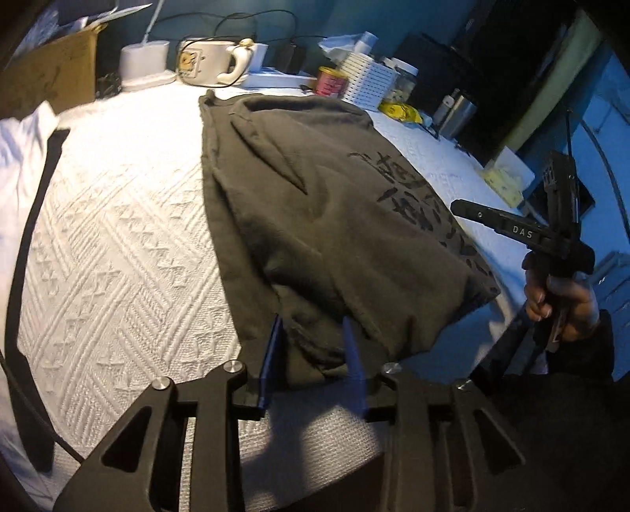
When the surface at x=289, y=200 and the surface at x=284, y=338 are compared by camera distance, the farther is the surface at x=289, y=200.
The Euclidean distance from the surface at x=141, y=345 to the surface at x=388, y=71 measures 574mm.
As far as I can tell, the surface at x=141, y=345 is 96mm from the camera.
The actual distance between the surface at x=289, y=200 and the surface at x=174, y=207 is close to 84mm.
